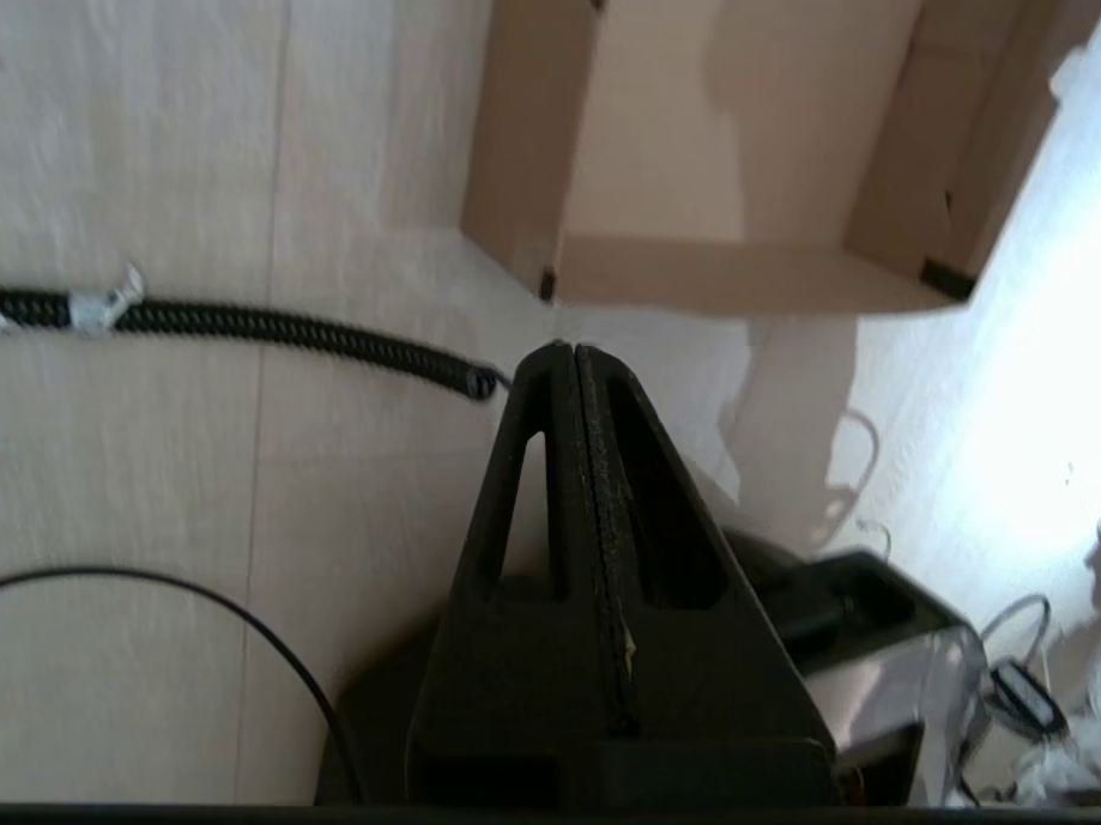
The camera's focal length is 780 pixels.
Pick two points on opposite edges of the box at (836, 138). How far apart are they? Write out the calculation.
True span ≈ 35.2 cm
Endpoints: (475, 138), (1041, 138)
Apparent span = 1041 − 475 = 566 px
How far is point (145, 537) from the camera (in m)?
0.529
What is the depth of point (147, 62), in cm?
39.8
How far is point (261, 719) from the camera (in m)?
0.649
